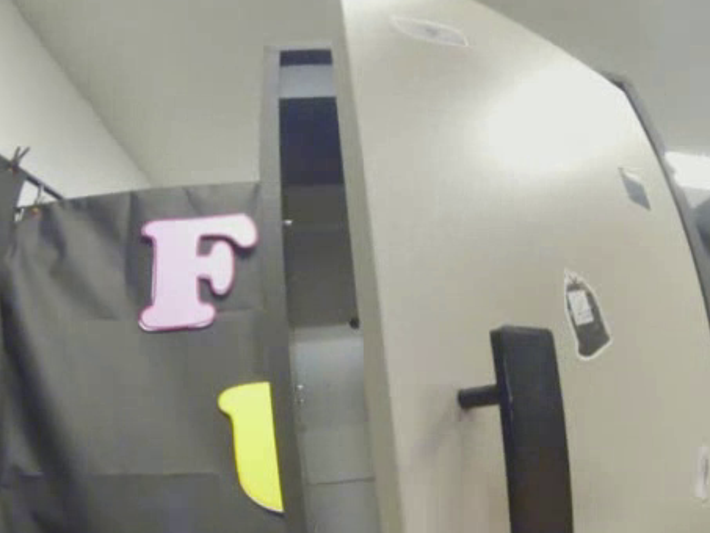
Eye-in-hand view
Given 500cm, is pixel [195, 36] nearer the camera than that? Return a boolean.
true
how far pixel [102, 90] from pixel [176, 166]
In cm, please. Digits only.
85
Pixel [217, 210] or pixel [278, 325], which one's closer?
pixel [278, 325]
